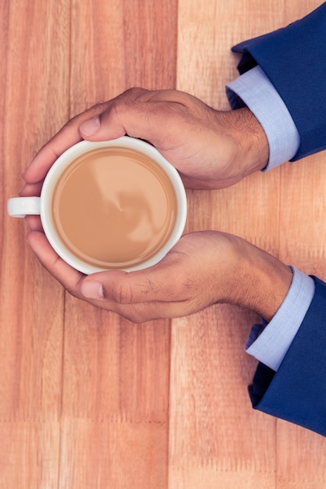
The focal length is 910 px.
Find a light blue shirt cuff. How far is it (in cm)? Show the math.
Pixel: (266, 113)
Edge pixels: (243, 74), (291, 157)
Span in pixels = √((291 - 243)² + (157 - 74)²) = 96 px
Real span ≈ 6.7 cm
Distance from the camera = focal length × real span / span in pixels = 910 × 6.7 / 96 = 63.5 cm
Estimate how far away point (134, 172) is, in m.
0.604
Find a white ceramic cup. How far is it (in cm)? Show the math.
Pixel: (55, 175)
Edge pixels: (8, 209), (184, 192)
Span in pixels = √((184 - 8)² + (209 - 192)²) = 177 px
Real span ≈ 11.5 cm
Distance from the camera = focal length × real span / span in pixels = 910 × 11.5 / 177 = 59.1 cm
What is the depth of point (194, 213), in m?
0.659
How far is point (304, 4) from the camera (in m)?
0.663
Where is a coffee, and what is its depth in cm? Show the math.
Pixel: (114, 208)
Edge pixels: (53, 194), (173, 220)
Span in pixels = √((173 - 53)² + (220 - 194)²) = 123 px
Real span ≈ 8.2 cm
Distance from the camera = focal length × real span / span in pixels = 910 × 8.2 / 123 = 60.7 cm
